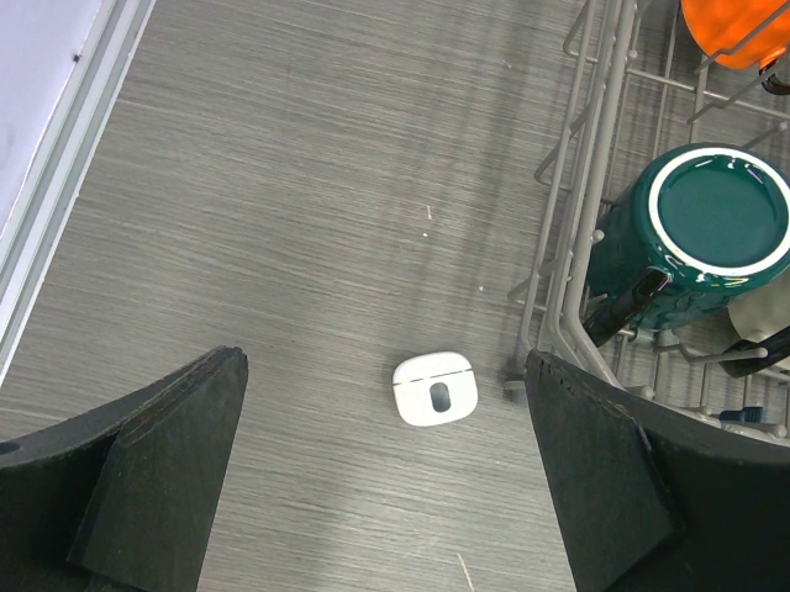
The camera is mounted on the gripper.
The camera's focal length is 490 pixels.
The lateral move that lines the hand up with the white charging case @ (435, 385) is 28 millimeters to the right.
The forward offset of the white charging case from the gripper's fingertips along the tool axis is 72 millimeters.
